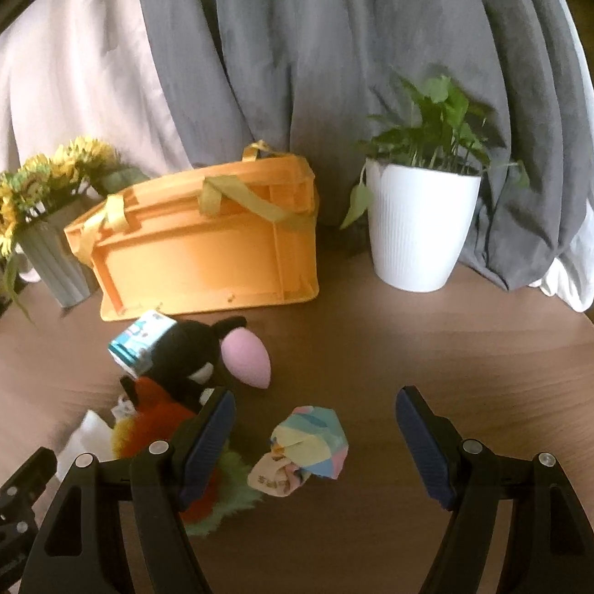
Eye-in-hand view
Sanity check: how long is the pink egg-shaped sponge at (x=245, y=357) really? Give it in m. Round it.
0.05
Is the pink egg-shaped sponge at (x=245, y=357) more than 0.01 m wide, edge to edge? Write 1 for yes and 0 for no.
1
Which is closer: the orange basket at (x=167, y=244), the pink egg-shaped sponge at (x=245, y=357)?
pink egg-shaped sponge
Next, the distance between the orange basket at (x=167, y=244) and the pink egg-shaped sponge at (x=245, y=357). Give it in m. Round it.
0.15
